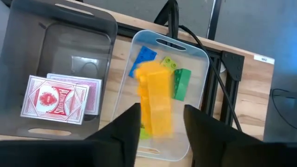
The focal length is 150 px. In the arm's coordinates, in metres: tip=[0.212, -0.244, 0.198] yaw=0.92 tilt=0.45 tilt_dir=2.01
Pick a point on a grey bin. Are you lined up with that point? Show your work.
Grey bin: at (61, 51)
Going straight down, the gripper lands at: (132, 96)
Error right in the image ≈ -0.135 m
Error up in the image ≈ 0.086 m
Image right, in the arm's axes = (cos(yaw), sin(yaw)) = (cos(0.92), sin(0.92)) = (0.606, 0.796)
Image up, in the arm's axes = (-sin(yaw), cos(yaw)) = (-0.796, 0.606)
Move = error right × image right + error up × image up = -0.135 × (0.606, 0.796) + 0.086 × (-0.796, 0.606) = (-0.150, -0.055) m
Goal = tip + move = (0.212, -0.244) + (-0.150, -0.055) = (0.062, -0.299) m
Distance to move = √((-0.150)² + (-0.055)²) = 0.160 m
Lined up (within 0.02 m)? 0.160 ≥ 0.02, so no
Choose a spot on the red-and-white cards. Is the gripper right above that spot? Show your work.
Red-and-white cards: at (56, 99)
Going straight down, the gripper lands at: (132, 96)
Error right in the image ≈ -0.129 m
Error up in the image ≈ -0.001 m
Image right, in the arm's axes = (cos(yaw), sin(yaw)) = (cos(0.92), sin(0.92)) = (0.606, 0.796)
Image up, in the arm's axes = (-sin(yaw), cos(yaw)) = (-0.796, 0.606)
Move = error right × image right + error up × image up = -0.129 × (0.606, 0.796) + (-0.001) × (-0.796, 0.606) = (-0.077, -0.103) m
Goal = tip + move = (0.212, -0.244) + (-0.077, -0.103) = (0.135, -0.347) m
Distance to move = √((-0.077)² + (-0.103)²) = 0.129 m
Lined up (within 0.02 m)? 0.129 ≥ 0.02, so no
